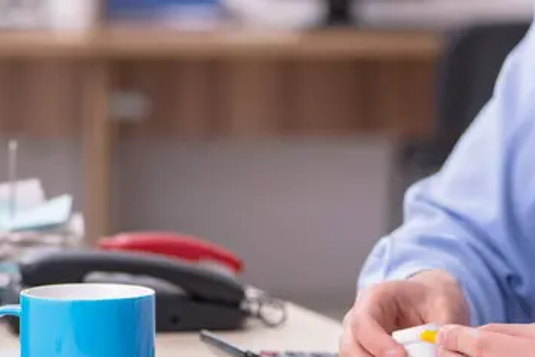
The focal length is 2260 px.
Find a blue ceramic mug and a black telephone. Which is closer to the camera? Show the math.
Blue ceramic mug: pixel (82, 351), depth ≈ 148.8 cm
Black telephone: pixel (169, 285), depth ≈ 197.4 cm
Comparison: 148.8 < 197.4
Closer: blue ceramic mug
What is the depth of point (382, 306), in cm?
169.9
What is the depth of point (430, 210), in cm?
199.7
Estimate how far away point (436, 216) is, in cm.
198.7
